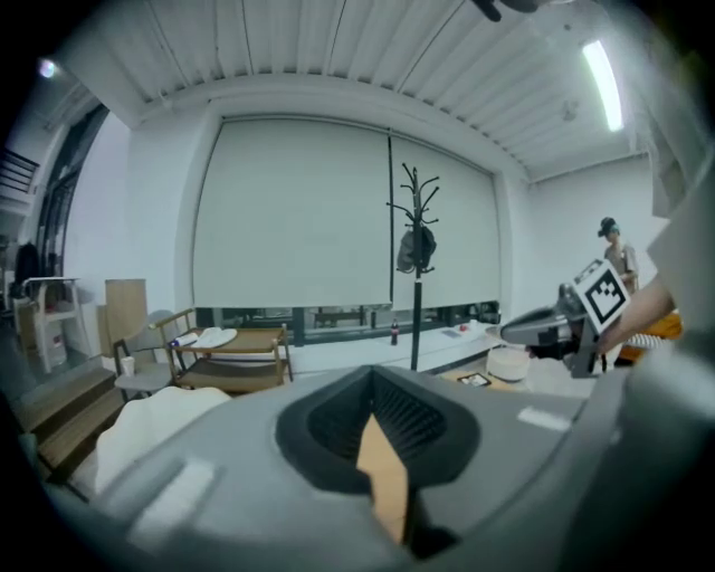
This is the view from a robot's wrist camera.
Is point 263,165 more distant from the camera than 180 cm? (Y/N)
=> N.
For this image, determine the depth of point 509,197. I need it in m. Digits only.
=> 1.759
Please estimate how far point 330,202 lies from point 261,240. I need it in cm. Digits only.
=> 62.2
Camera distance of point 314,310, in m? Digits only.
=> 1.561
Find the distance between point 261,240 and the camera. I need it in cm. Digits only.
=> 116.4
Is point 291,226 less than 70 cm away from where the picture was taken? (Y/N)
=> N.
